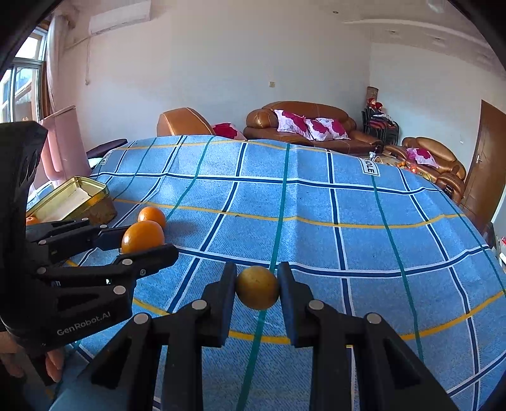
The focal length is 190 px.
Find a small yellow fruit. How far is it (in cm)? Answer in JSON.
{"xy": [257, 287], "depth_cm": 10.0}
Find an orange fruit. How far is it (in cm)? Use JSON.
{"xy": [146, 234], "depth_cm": 13.4}
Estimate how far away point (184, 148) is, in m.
0.361
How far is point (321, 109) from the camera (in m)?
2.592
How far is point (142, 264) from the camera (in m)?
0.110
